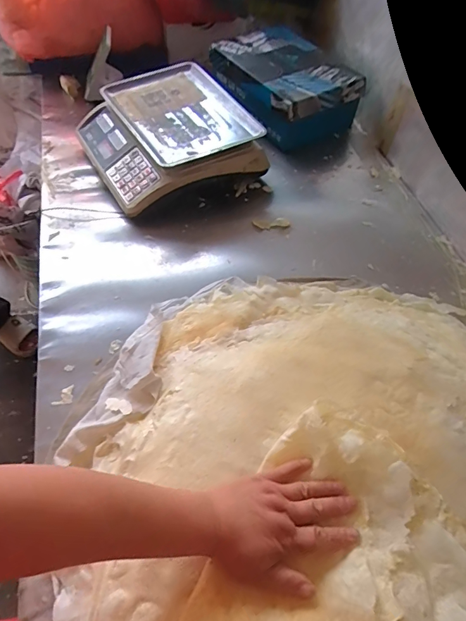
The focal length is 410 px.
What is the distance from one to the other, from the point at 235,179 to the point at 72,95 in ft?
1.882

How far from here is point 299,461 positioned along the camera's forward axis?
18.77 inches

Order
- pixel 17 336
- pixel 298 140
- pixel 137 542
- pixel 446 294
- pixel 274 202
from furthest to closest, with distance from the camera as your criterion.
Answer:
pixel 17 336, pixel 298 140, pixel 274 202, pixel 446 294, pixel 137 542

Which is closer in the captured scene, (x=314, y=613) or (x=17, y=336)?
(x=314, y=613)

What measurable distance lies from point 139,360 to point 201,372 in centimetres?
9.0

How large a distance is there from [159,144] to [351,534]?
76.5cm

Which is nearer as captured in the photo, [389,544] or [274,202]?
[389,544]

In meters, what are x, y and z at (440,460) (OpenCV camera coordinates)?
(0.246, 0.178, 0.483)

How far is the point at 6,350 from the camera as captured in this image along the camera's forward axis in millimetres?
1510

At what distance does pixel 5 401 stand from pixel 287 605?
1308mm

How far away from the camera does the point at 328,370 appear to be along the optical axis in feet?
1.828

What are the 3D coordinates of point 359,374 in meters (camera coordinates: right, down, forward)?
(0.171, 0.086, 0.553)

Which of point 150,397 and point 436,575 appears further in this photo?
point 150,397

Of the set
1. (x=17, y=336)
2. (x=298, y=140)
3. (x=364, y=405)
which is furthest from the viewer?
(x=17, y=336)

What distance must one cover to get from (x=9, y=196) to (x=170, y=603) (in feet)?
3.925

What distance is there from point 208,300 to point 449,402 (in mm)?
387

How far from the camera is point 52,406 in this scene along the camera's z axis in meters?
0.600

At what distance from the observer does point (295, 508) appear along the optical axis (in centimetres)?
43.7

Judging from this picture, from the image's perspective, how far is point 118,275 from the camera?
2.562 feet

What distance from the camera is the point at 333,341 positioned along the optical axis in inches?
23.24

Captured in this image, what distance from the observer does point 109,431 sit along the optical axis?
53.7cm

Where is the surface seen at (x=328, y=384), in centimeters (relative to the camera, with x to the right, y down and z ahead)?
(12.8, 9.9, 54.4)

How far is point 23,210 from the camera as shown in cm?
119.5
